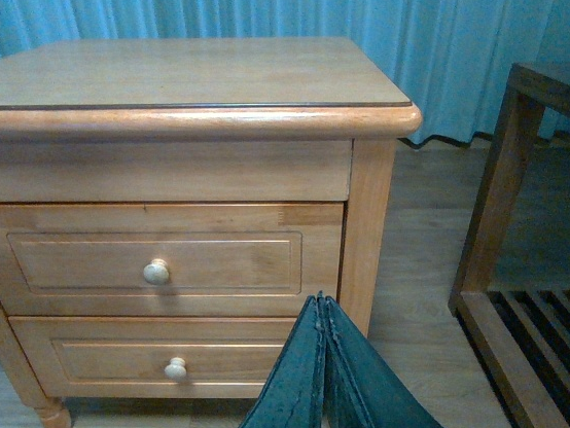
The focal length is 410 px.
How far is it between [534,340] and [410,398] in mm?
807

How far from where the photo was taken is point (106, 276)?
1.421 ft

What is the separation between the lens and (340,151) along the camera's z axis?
1.197ft

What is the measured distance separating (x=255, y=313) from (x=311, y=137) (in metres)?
0.219

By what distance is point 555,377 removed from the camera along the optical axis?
0.664m

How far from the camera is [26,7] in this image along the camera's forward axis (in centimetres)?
122.3

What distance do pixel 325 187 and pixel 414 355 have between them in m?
0.548

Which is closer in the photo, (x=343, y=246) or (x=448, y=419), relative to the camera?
(x=343, y=246)

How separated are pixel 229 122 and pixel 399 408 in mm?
297

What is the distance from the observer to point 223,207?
1.289 ft

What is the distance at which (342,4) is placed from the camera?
4.854 feet

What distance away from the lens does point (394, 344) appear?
2.677ft

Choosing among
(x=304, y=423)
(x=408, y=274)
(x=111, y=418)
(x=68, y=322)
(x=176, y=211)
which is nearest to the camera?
(x=304, y=423)

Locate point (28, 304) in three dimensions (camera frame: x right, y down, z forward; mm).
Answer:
(-290, 102, 453)

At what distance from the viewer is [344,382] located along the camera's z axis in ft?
0.235

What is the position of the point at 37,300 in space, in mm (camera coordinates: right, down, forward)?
(-278, 98, 451)

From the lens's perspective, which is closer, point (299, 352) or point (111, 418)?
point (299, 352)
